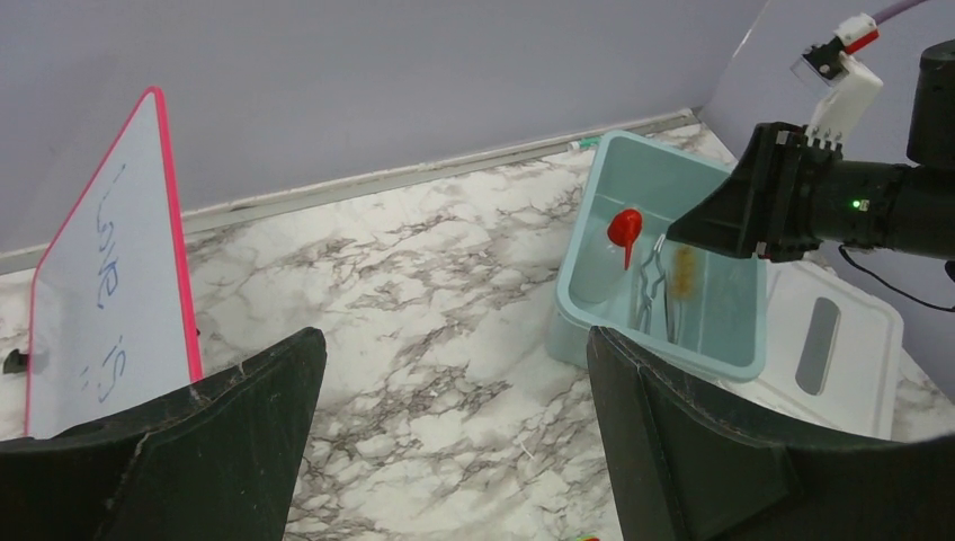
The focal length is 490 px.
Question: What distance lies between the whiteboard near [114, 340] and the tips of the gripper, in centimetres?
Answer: About 35.5 cm.

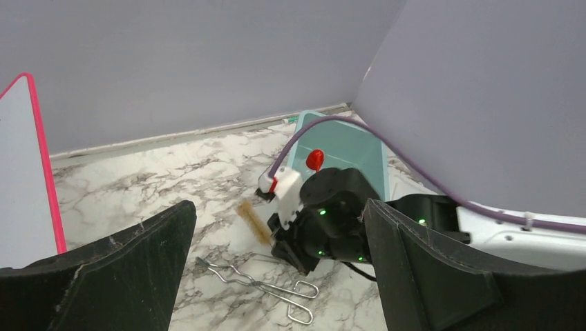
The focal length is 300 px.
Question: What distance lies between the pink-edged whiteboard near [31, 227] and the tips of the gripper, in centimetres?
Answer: About 30.9 cm.

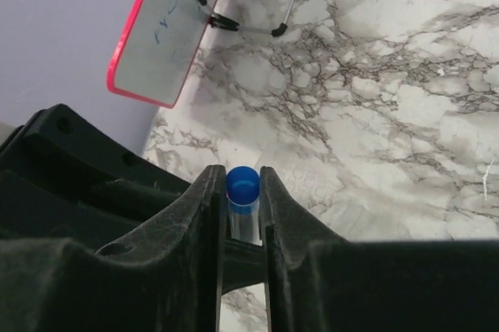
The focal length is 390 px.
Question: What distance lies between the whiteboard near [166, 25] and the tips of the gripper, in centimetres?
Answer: About 31.7 cm.

